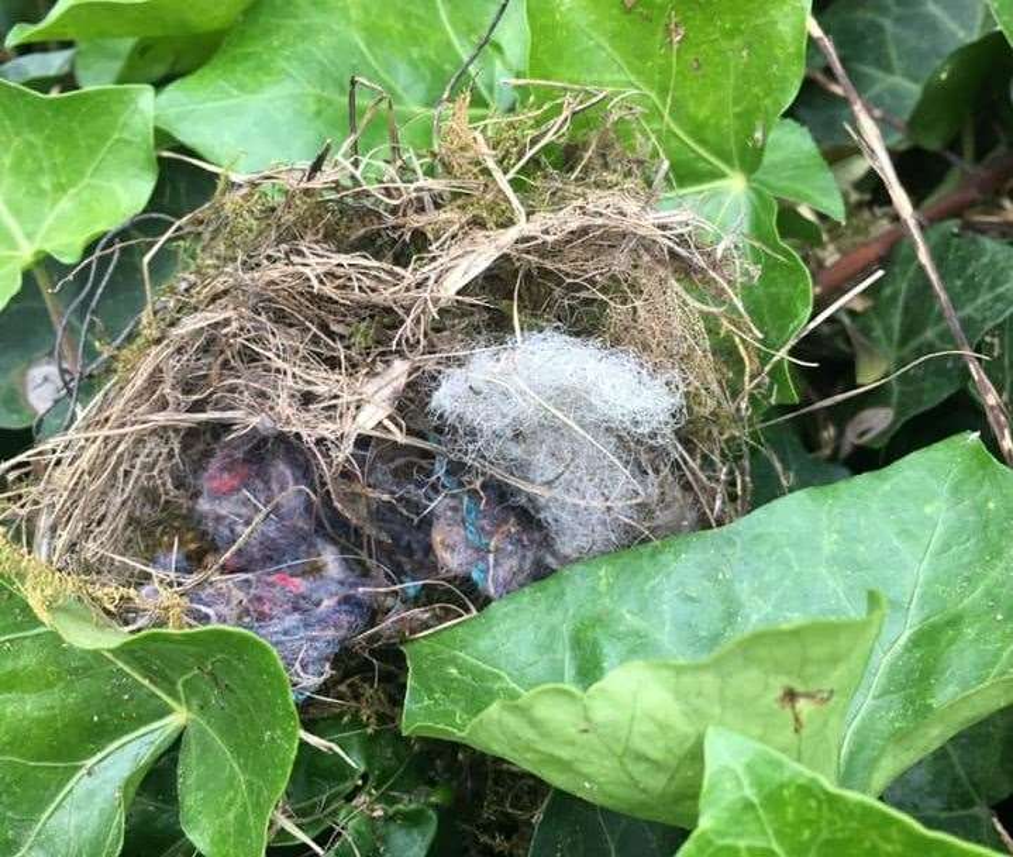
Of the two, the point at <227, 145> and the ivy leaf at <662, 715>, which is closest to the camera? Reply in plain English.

Looks like the ivy leaf at <662, 715>.

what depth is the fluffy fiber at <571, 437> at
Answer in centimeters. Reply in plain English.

Close to 34.9 centimetres.

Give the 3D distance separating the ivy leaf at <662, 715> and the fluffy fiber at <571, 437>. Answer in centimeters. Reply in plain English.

About 6.9 centimetres, straight-line.

